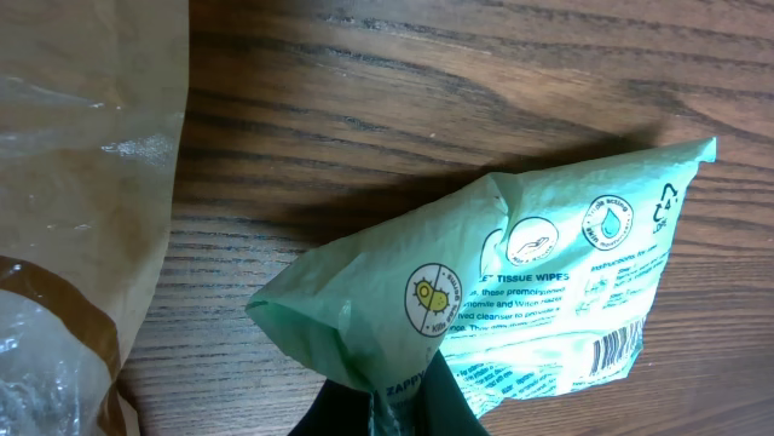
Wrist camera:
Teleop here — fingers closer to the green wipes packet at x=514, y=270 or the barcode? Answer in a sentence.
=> That would be the green wipes packet.
